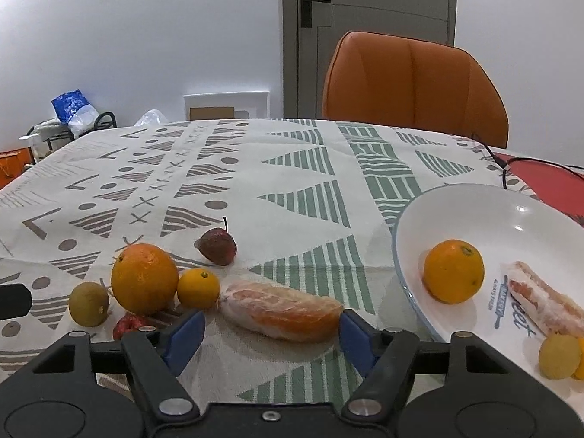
What is the distance between the camera and the peeled citrus segment? 16.0 centimeters
Which is more close to camera, the dark stemmed fruit at pixel (217, 246) or the green-yellow fruit at pixel (88, 303)? the green-yellow fruit
Q: distance between the green-yellow fruit at pixel (88, 303) and the peeled citrus segment at pixel (281, 310)? 11.0 centimeters
closer one? the small orange / the white plate the small orange
What's the minimum gripper opening that fits around the dark stemmed fruit at pixel (217, 246)? 2.2 centimeters
